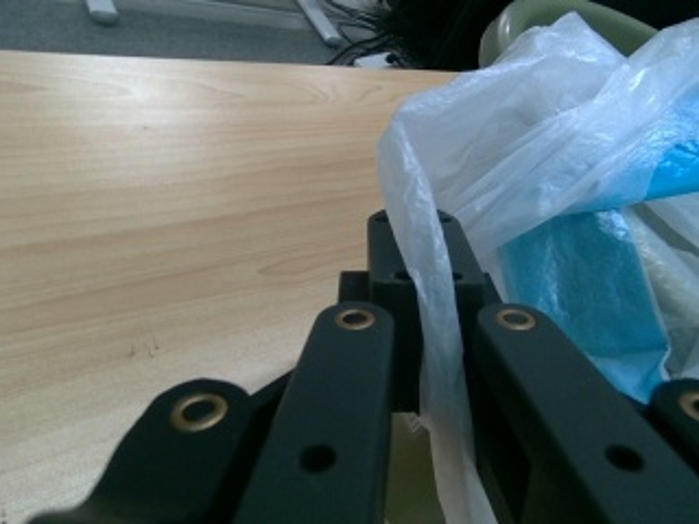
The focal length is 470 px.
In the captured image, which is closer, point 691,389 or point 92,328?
point 691,389

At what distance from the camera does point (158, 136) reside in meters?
0.331

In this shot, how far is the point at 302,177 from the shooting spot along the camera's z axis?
0.358 m

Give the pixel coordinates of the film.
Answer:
[442,328]

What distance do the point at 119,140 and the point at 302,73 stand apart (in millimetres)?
191

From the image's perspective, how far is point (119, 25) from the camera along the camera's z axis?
1.373 m

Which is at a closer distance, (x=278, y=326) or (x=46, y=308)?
(x=46, y=308)

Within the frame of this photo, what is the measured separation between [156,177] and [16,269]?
0.096m

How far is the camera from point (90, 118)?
1.043 ft

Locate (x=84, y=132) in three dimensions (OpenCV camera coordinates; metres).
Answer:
(-0.168, -0.083, 0.309)

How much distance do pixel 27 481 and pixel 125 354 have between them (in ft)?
0.205

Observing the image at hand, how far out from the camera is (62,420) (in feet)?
0.694

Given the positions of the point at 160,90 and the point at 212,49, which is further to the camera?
the point at 212,49

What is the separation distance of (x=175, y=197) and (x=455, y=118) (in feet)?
0.737

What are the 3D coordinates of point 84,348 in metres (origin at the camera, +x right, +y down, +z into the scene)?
(-0.126, 0.041, 0.232)

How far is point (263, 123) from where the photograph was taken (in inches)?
14.93

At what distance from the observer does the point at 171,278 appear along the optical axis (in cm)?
27.1

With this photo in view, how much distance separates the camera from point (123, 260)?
0.266 meters
